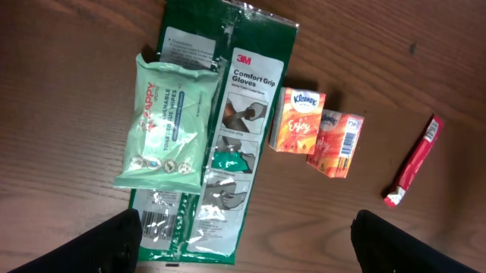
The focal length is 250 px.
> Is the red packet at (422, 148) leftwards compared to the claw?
no
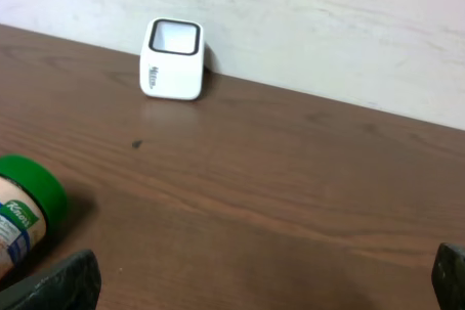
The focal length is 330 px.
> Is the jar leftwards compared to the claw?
yes
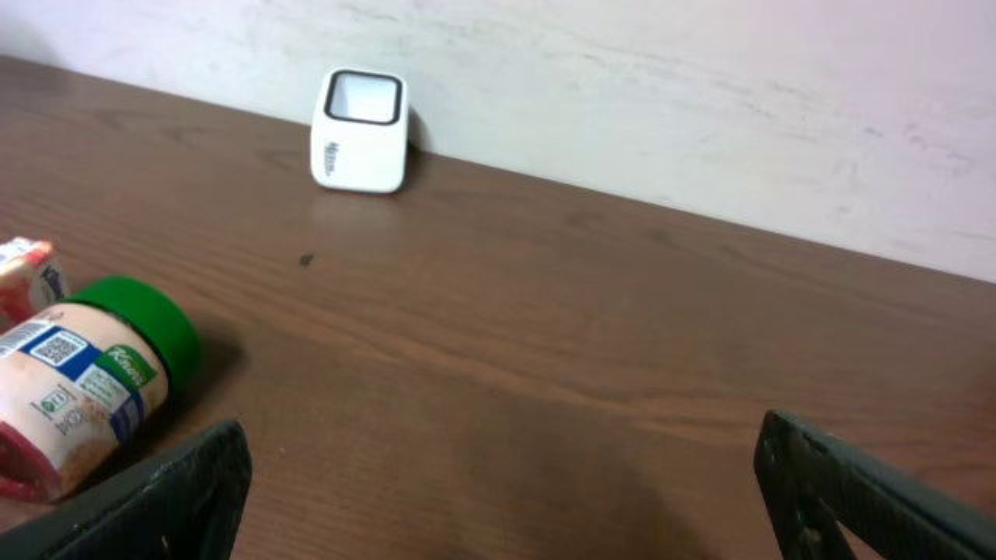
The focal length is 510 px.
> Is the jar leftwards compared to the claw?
yes
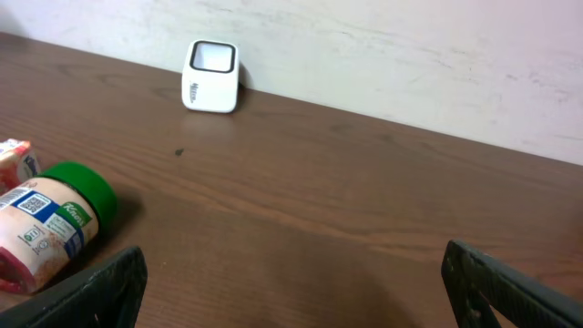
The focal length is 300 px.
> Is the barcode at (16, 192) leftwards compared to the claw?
yes
